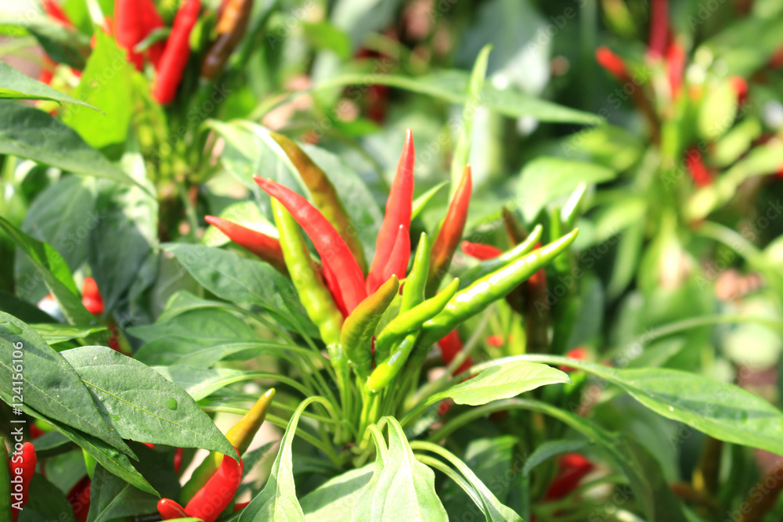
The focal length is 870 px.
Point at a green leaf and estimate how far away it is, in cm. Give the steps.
Position in the image: (144, 401)
Endpoints: (61, 352), (232, 454)
Size in the image = sqrt((232 - 61)^2 + (454 - 352)^2) = 199 px
True size ≈ 5.3 cm
Depth = focal length * true size / size in the image = 870 * 5.3 / 199 = 23.2 cm
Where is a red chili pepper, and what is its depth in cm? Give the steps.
Position in the image: (395, 213)
Endpoints: (371, 293), (412, 131)
Size in the image = sqrt((412 - 371)^2 + (293 - 131)^2) = 167 px
True size ≈ 5.1 cm
Depth = focal length * true size / size in the image = 870 * 5.1 / 167 = 26.6 cm
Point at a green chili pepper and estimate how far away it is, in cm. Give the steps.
Position in the image: (491, 288)
Endpoints: (422, 340), (577, 230)
Size in the image = sqrt((577 - 422)^2 + (340 - 230)^2) = 190 px
True size ≈ 5.5 cm
Depth = focal length * true size / size in the image = 870 * 5.5 / 190 = 25.2 cm
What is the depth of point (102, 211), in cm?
31.9
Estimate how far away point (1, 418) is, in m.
0.29
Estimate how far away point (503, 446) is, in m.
0.31
